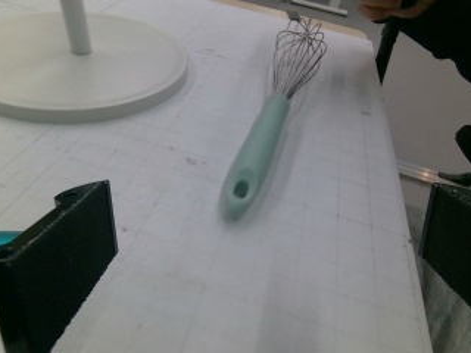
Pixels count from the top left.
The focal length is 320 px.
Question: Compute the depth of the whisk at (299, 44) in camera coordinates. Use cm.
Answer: approximately 44.9 cm

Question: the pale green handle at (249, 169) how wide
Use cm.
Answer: approximately 2.5 cm

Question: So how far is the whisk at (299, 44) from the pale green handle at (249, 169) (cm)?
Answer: approximately 31.0 cm

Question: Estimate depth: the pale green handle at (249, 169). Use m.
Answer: approximately 0.210 m

